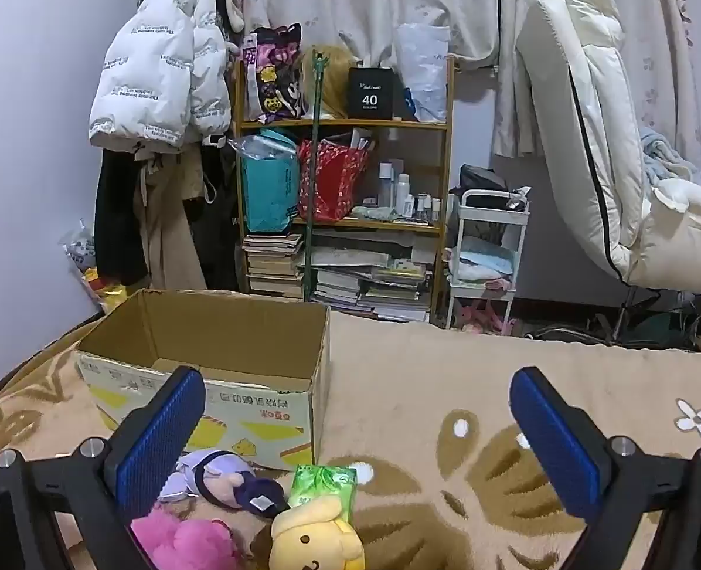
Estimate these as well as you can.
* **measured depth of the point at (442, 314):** 123.6 centimetres.
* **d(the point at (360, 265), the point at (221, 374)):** 83.6 centimetres.
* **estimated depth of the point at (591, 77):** 55.6 centimetres.
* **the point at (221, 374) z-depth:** 43.6 centimetres.
